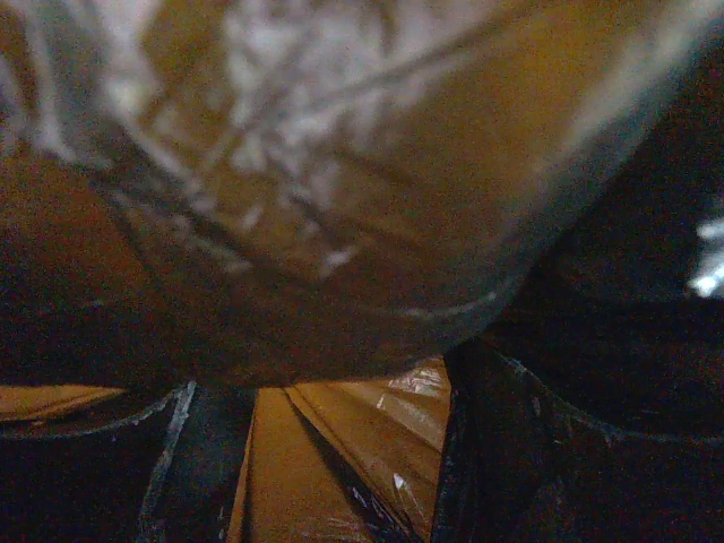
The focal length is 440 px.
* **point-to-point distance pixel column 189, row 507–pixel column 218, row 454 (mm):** 18
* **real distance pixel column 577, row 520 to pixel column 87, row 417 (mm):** 82
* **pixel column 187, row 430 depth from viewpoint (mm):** 88
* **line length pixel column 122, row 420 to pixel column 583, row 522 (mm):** 76
